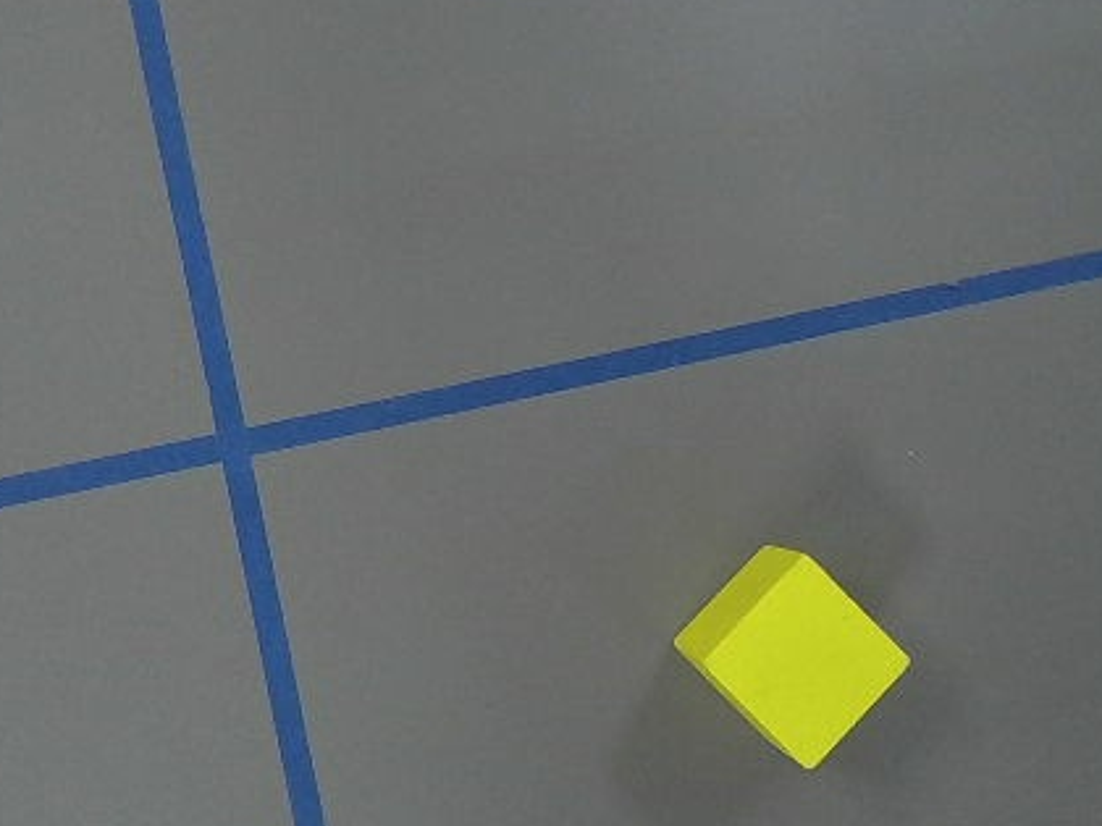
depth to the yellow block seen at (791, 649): 39.0 cm
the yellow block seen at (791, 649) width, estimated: 6.3 cm
